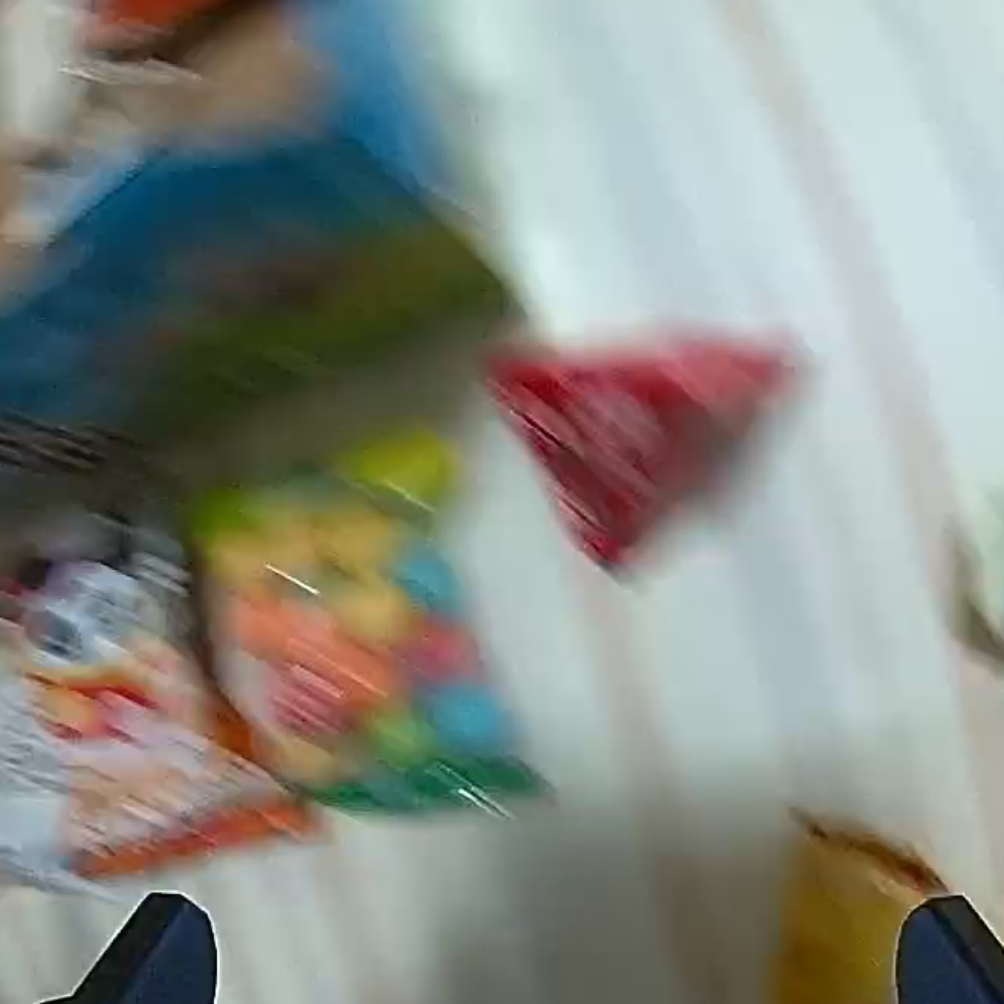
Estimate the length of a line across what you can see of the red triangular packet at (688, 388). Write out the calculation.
True span ≈ 6.2 cm
Edges: (542, 471), (769, 342)
Apparent span = √((769 − 542)² + (471 − 342)²) = 261 px
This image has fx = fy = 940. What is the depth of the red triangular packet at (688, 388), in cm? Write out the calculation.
Depth = focal length × true span ÷ apparent span = 940 × 6.2 ÷ 261 = 22.3 cm
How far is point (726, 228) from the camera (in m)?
0.210
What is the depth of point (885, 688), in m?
0.211
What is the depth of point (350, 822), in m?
0.247
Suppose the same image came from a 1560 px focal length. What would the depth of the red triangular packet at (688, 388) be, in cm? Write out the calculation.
Depth = focal length × true span ÷ apparent span = 1560 × 6.2 ÷ 261 = 37.1 cm
